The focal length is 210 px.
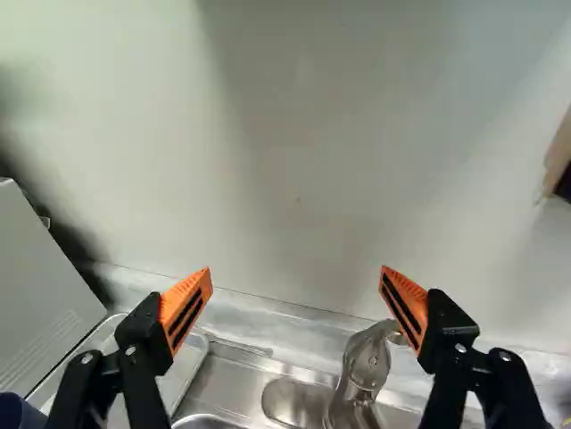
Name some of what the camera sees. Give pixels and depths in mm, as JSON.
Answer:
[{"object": "tray", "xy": [183, 375], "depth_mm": 356}, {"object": "pale wall", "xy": [299, 171], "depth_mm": 245}, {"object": "faucet", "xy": [366, 363], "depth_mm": 211}]

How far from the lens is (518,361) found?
9.4 centimetres

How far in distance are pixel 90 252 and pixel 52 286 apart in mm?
137

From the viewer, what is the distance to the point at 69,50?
0.762 feet

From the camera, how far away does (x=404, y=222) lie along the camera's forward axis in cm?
24.7

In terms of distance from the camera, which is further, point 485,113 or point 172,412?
point 172,412

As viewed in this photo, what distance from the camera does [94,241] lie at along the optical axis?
42.6cm

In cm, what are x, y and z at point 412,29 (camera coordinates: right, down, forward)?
(9.2, -14.9, 16.0)

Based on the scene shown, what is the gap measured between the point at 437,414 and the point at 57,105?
1.572 feet

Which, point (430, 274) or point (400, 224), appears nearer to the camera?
point (400, 224)

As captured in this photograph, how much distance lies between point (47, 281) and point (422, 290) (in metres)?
0.506

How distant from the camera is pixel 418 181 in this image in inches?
8.64

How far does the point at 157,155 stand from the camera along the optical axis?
279mm

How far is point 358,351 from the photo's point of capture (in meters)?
0.218

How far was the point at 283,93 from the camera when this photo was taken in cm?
20.6

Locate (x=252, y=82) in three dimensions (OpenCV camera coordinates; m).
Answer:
(-0.040, -0.137, 0.208)

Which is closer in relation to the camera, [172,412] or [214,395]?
[172,412]

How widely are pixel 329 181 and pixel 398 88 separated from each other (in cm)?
10.5
